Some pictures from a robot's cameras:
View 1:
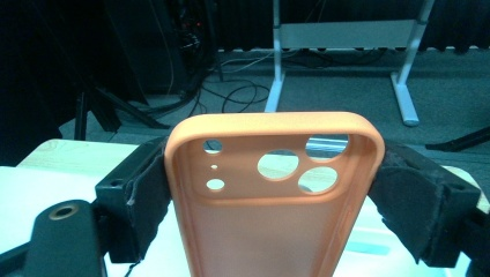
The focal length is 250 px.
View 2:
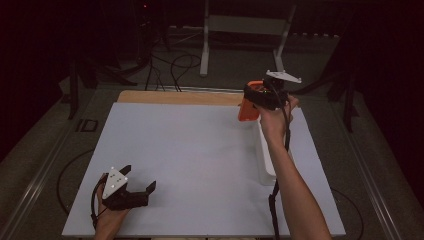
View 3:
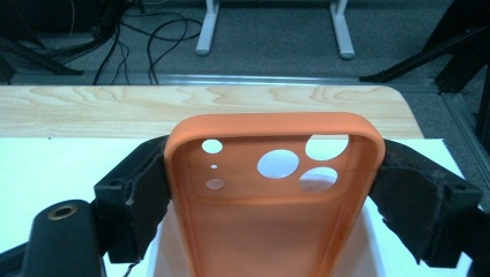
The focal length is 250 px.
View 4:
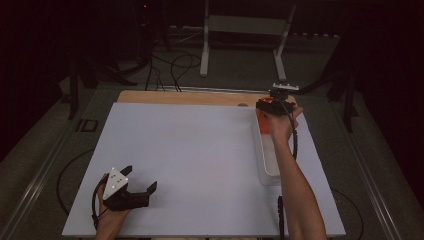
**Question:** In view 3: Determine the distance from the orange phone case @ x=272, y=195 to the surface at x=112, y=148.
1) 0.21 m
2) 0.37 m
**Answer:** 1

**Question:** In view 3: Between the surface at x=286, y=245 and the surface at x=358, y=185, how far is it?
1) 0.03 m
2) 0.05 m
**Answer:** 2

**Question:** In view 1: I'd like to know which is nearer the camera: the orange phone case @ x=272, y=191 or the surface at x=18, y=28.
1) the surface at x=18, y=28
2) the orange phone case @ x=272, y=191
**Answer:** 2

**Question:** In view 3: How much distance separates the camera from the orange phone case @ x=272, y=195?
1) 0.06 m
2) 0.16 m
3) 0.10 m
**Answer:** 3

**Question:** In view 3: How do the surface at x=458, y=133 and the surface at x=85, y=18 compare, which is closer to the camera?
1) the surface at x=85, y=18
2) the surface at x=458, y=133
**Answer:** 2

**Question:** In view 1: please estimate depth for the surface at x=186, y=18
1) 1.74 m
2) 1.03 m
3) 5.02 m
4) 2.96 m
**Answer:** 1

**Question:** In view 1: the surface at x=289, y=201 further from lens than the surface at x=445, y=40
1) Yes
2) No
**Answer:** 2

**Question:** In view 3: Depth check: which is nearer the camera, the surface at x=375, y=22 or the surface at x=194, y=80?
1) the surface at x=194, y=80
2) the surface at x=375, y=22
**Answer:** 1

